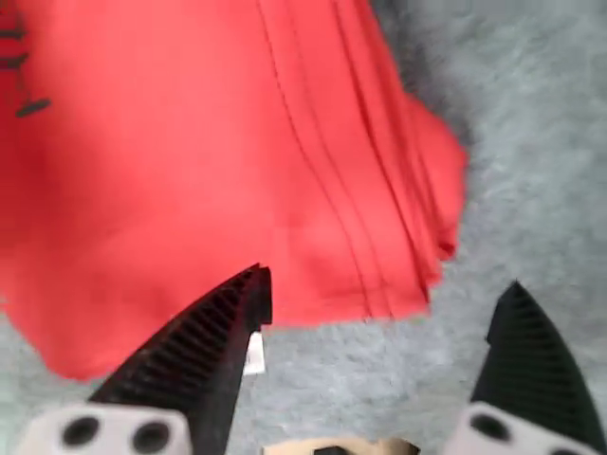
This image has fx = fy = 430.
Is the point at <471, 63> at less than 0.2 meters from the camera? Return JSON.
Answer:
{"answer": true}
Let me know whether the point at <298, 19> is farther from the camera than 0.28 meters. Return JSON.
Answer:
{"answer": false}
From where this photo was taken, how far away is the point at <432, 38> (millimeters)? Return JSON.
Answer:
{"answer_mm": 130}
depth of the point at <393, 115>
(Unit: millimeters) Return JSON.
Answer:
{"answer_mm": 142}
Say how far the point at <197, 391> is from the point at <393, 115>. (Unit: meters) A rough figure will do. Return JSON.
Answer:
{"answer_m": 0.10}
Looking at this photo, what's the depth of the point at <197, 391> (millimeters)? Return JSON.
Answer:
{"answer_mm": 85}
